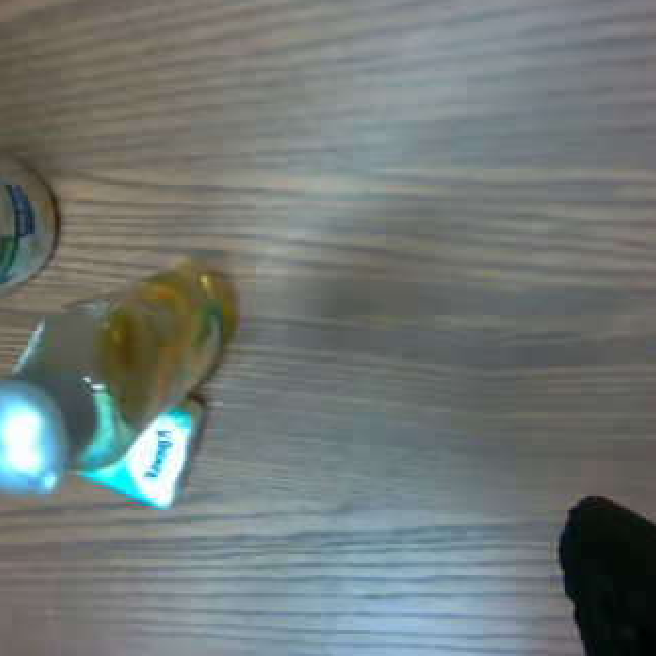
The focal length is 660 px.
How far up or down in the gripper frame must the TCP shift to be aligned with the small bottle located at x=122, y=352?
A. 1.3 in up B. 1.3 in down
B. 1.3 in down
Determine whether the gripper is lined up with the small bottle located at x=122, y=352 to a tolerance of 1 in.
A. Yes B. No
B. No
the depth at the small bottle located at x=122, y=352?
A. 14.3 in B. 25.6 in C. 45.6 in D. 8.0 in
D. 8.0 in
